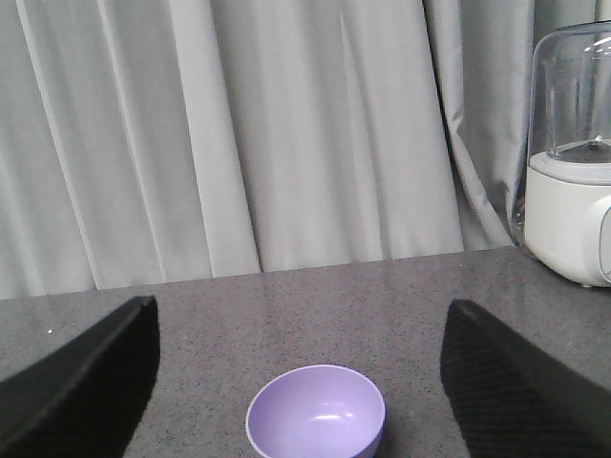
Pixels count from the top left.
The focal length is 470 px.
Q1. Tool tip moves 40cm along its heading. Still short of the bowl at 316,414 afterwards?
A1. No

Q2. sideways and vertical correction to aim the gripper at the bowl at 316,414?
A2. That's 1.6cm to the right and 30.9cm down.

